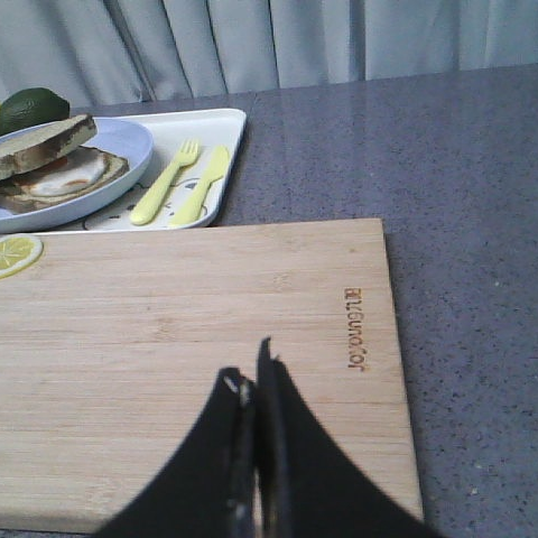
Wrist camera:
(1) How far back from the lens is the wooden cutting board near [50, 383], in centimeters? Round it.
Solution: The wooden cutting board near [50, 383] sits 33cm from the camera.
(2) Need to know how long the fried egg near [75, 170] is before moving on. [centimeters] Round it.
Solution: End to end, the fried egg near [75, 170] spans about 8cm.
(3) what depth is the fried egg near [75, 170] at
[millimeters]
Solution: The camera sees the fried egg near [75, 170] at a depth of 512mm.
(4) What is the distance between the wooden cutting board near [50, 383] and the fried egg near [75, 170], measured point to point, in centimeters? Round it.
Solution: The fried egg near [75, 170] lies at a distance from the wooden cutting board near [50, 383] of about 24cm.
